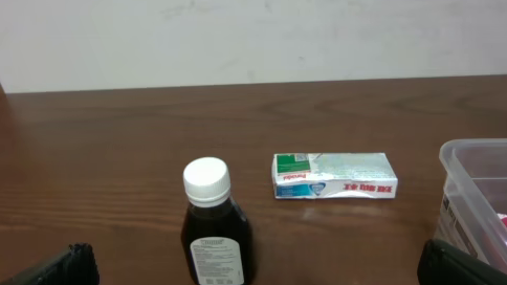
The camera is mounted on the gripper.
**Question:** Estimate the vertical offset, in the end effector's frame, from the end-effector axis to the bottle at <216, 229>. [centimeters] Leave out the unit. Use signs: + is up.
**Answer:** -8.6

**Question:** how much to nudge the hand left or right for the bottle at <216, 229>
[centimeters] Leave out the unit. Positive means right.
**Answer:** -2.2

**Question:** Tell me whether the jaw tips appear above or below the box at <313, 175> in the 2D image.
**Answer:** Below.

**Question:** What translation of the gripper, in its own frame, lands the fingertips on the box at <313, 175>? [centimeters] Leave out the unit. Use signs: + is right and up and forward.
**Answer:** [6.3, -10.8, 21.4]

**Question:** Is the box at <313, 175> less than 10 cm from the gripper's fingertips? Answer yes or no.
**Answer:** No.

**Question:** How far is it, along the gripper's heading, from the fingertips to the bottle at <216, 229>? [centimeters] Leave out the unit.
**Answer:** 11.0

